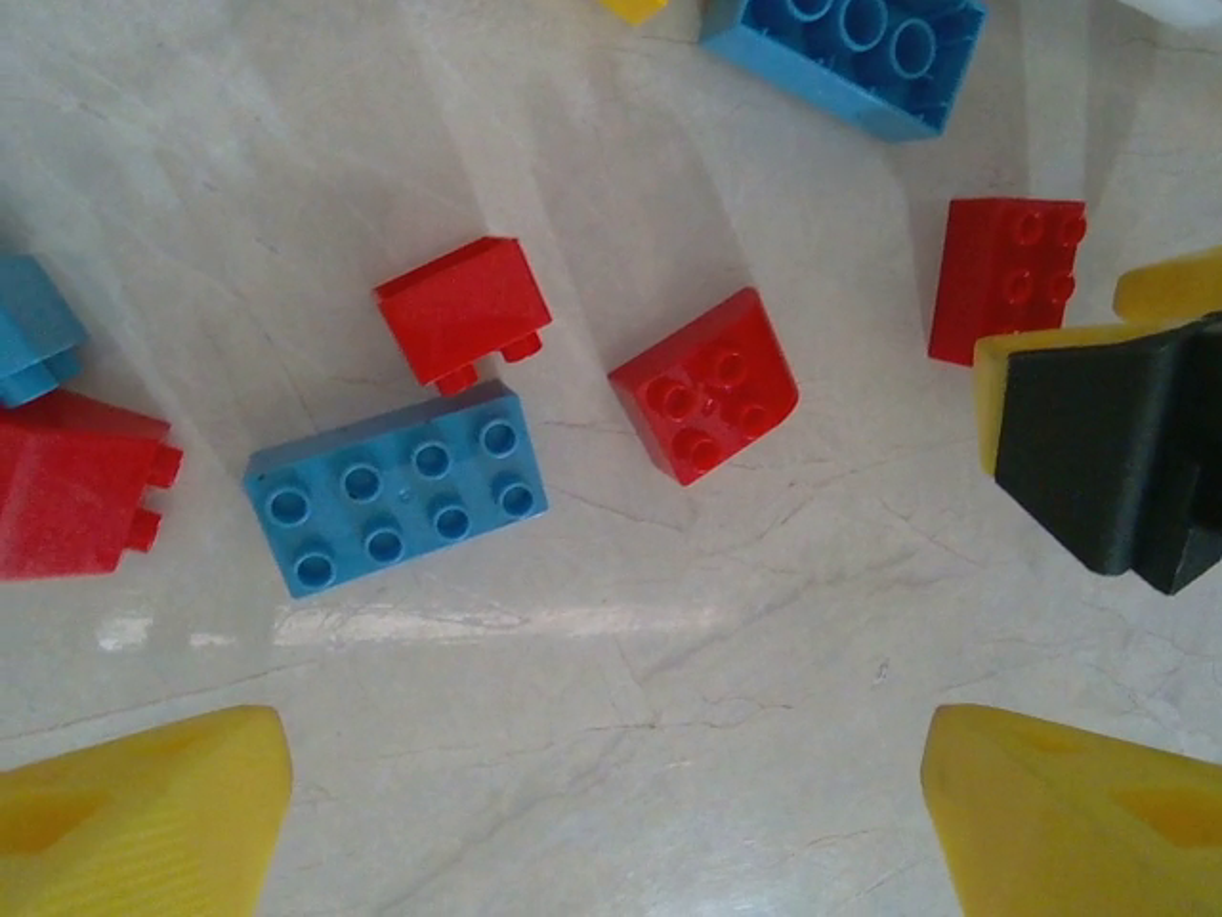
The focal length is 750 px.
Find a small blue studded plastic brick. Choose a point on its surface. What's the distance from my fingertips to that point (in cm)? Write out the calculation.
Where the fingertips would meet: at (606, 744), depth: about 9.3 cm
Small blue studded plastic brick: at (379, 491), depth: about 16.6 cm
Ahead = object depth - fingertip depth = 16.6 - 9.3 = 7.3 cm
Right of the fingertips: about -5.0 cm
Down from the fingertips: about -2.8 cm
Straight-line distance = sqrt(ahead^2 + right^2 + down^2) = sqrt(7.3^2 + (-5.0)^2 + (-2.8)^2) = 9.3 cm
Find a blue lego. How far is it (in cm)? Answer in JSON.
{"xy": [41, 329], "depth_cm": 13.8}
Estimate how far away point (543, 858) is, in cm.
24.1
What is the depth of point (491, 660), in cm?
21.4
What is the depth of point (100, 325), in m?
0.16
